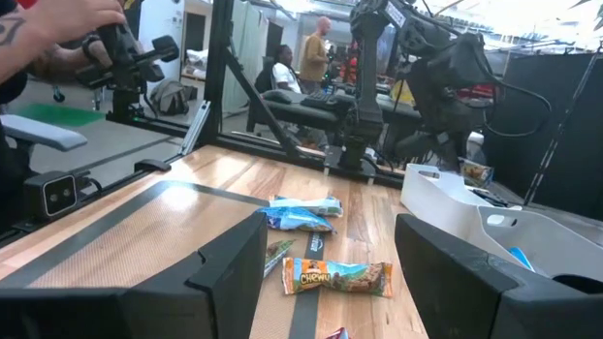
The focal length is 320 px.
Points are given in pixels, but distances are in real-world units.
The vector from the spot at pixel (x=340, y=164) to the spot at pixel (x=64, y=258) has a length of 56.9 centimeters.
From the spot at pixel (x=11, y=251) to the spot at pixel (x=536, y=174) it is 450.5 centimeters.
Of the spot at pixel (x=511, y=223) and the spot at pixel (x=434, y=236), the more distant from the viewpoint is the spot at pixel (x=511, y=223).
Taking depth into account, the spot at pixel (x=511, y=223) and the spot at pixel (x=434, y=236) are 53.9 centimeters apart.
